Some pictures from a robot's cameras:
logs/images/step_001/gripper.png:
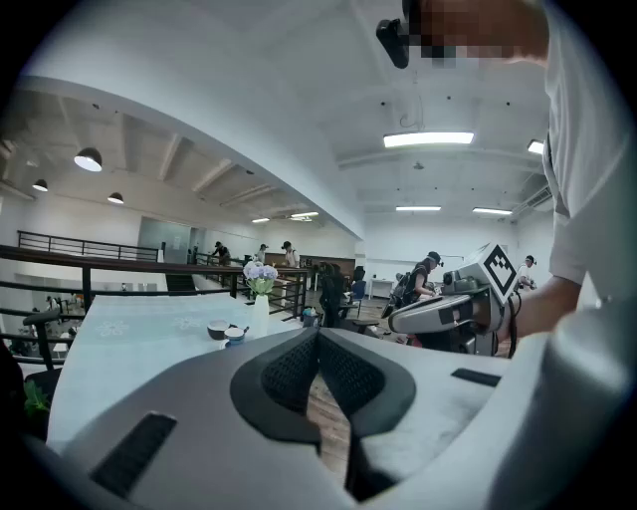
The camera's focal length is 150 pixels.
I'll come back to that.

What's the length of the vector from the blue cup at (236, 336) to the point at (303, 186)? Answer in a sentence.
It's about 227 cm.
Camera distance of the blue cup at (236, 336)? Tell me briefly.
Around 46 cm.
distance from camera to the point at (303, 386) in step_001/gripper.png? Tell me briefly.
Maybe 8 cm.
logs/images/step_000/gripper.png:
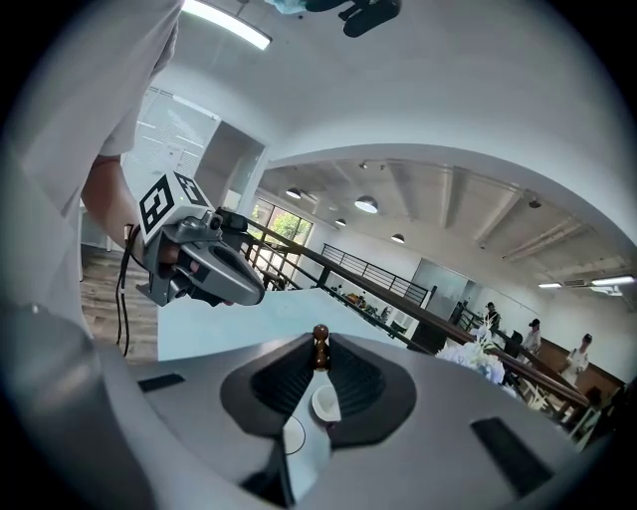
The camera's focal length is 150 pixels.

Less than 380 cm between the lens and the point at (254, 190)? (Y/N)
Y
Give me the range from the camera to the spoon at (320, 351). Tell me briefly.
Around 10 cm.
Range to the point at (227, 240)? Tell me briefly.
Around 121 cm.
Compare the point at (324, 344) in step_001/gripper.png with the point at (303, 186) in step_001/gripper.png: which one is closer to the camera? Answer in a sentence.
That would be the point at (324, 344) in step_001/gripper.png.
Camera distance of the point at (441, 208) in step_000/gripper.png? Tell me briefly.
Maybe 357 cm.
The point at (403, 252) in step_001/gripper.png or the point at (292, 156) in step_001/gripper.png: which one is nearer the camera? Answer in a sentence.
The point at (292, 156) in step_001/gripper.png is nearer.
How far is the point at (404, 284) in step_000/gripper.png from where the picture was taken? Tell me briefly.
Roughly 527 cm from the viewpoint.
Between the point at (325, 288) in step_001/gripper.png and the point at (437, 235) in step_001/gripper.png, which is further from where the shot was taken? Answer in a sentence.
The point at (437, 235) in step_001/gripper.png is the farther one.
